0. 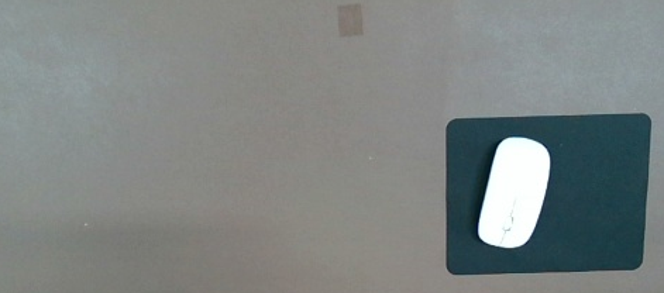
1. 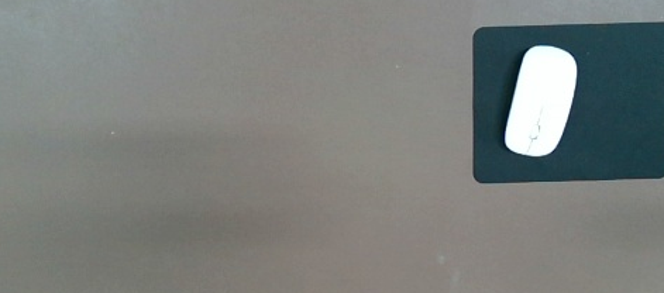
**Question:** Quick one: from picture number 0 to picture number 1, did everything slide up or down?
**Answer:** up

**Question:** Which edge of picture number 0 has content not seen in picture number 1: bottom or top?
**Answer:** top

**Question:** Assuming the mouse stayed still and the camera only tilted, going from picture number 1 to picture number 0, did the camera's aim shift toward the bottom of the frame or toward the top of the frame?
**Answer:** toward the top of the frame

